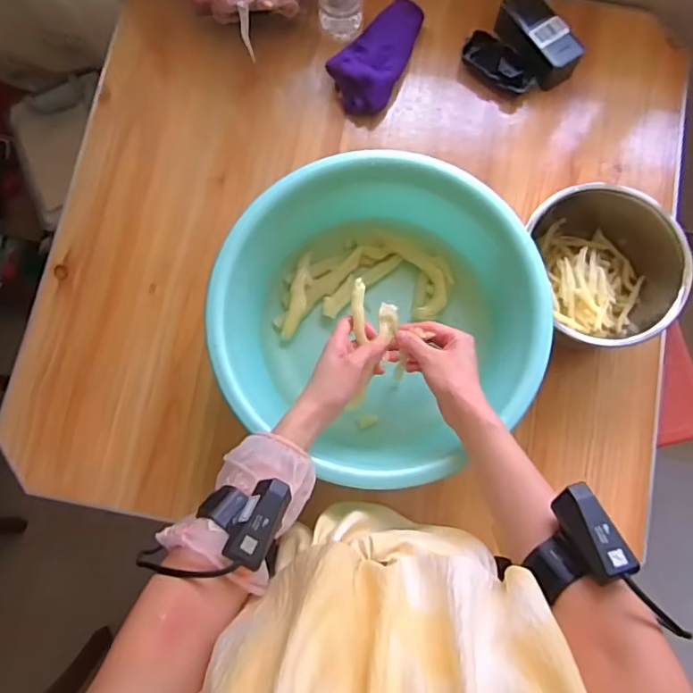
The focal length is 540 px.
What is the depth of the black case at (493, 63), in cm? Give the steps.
Edges: (466, 41), (530, 88)
True size ~ 11.4 cm
Apparent size = sqrt((530 - 466)**2 + (88 - 41)**2) = 79 px
Distance = focal length * true size / apparent size = 540 * 11.4 / 79 = 77.9 cm
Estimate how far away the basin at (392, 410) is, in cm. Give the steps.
Edges: (204, 318), (552, 318)
True size ~ 42.2 cm
Apparent size = 552 - 204 = 348 px
Distance = focal length * true size / apparent size = 540 * 42.2 / 348 = 65.5 cm
